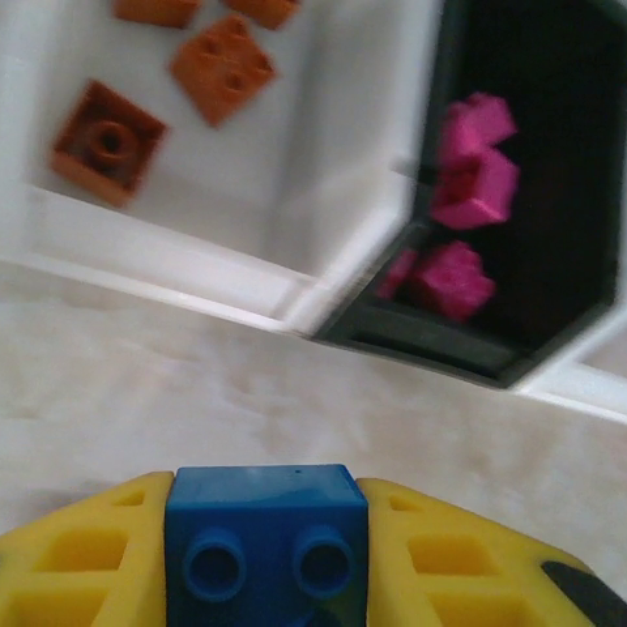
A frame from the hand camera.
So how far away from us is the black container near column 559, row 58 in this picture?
About 25.4 centimeters
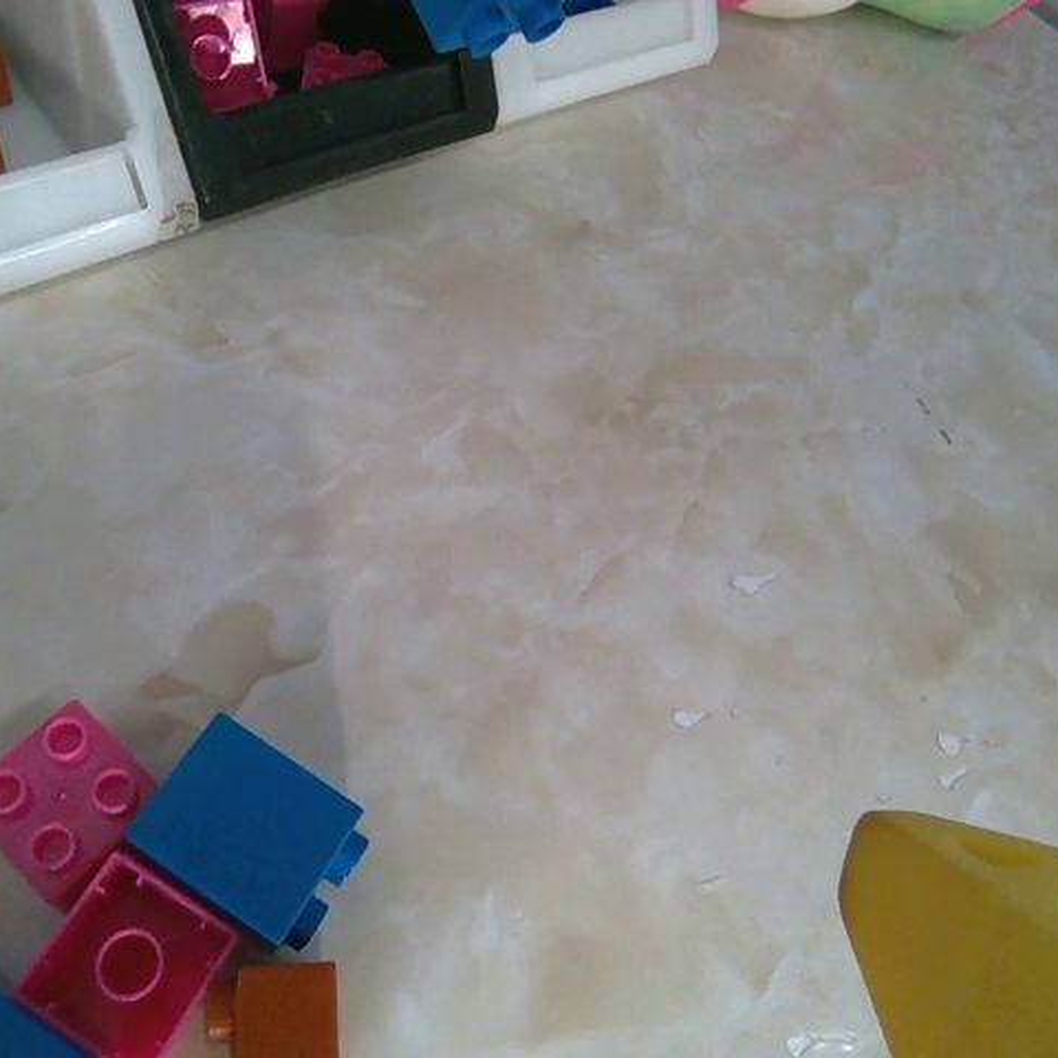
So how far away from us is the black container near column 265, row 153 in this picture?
About 27.1 centimeters
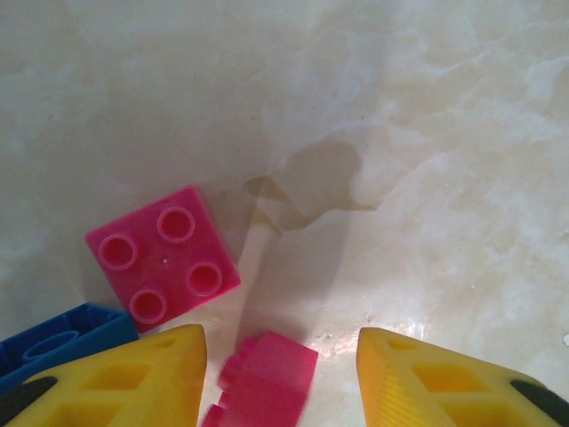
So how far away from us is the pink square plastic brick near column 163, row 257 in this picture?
About 9.2 centimeters
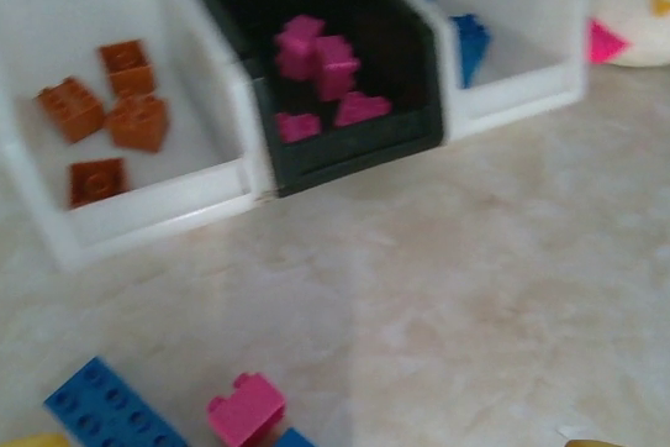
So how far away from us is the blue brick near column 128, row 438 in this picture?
About 21.6 centimeters
